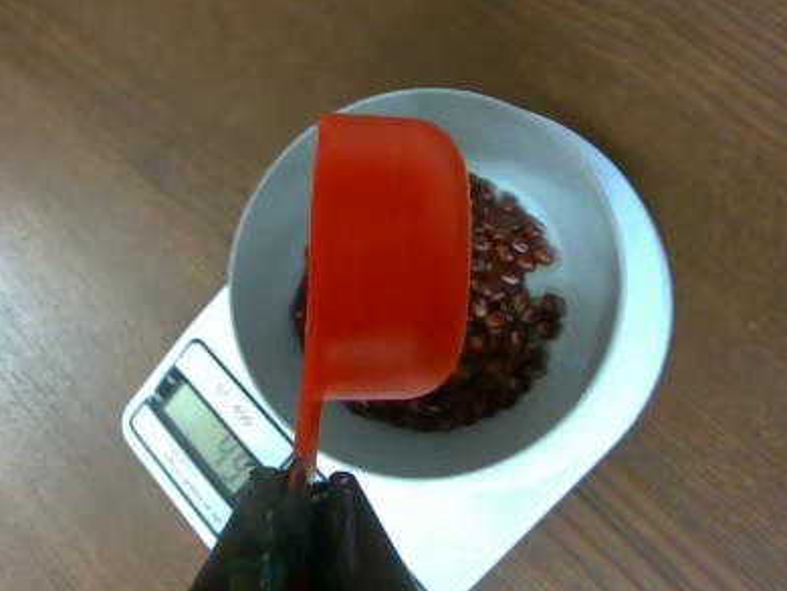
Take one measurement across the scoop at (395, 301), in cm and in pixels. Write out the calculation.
Physical size ≈ 2.5 cm
Opposite edges: (307, 295), (466, 306)
Size in the image = √((466 − 307)² + (306 − 295)²) = 159 px
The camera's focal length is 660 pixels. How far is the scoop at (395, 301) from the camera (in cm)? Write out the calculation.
Depth = focal length × physical size ÷ size in the image = 660 × 2.5 ÷ 159 = 10.4 cm
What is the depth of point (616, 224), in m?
0.180
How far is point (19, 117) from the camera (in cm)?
37.7
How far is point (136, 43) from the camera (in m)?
0.360
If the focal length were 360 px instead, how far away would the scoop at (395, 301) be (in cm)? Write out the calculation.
Depth = focal length × physical size ÷ size in the image = 360 × 2.5 ÷ 159 = 5.7 cm
